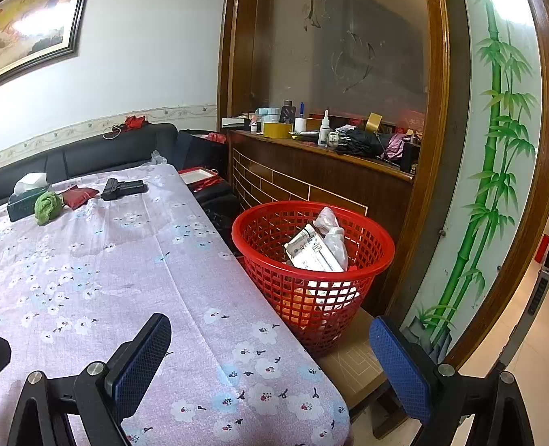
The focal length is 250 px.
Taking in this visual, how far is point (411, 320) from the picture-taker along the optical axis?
661 mm

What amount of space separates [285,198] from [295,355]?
70.6 centimetres

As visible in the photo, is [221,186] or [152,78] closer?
[221,186]

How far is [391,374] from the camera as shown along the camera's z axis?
77mm

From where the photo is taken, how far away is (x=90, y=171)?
50.17 inches

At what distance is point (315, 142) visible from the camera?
2.483 ft

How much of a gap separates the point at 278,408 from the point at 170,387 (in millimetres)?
84

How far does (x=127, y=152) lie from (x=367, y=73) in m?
1.448

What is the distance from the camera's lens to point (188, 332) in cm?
19.8

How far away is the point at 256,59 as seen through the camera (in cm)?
128.9

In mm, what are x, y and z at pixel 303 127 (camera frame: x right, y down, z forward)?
(111, -368, 902)

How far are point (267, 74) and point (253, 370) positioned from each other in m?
1.586

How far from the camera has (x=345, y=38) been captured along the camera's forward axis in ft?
2.230

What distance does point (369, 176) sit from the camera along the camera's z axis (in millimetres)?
569

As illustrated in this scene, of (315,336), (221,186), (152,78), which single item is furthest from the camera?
(152,78)

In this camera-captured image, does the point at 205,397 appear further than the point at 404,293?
No

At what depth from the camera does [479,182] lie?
434 mm

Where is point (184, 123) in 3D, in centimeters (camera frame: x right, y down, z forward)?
(-68.6, -78.1, 172.3)

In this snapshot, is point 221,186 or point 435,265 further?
point 221,186

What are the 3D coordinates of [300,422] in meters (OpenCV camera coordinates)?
(0.018, 0.136, 0.130)

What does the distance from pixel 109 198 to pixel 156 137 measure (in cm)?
119.0

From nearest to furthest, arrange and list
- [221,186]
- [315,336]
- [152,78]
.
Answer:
1. [315,336]
2. [221,186]
3. [152,78]

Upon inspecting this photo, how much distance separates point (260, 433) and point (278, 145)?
0.828 meters
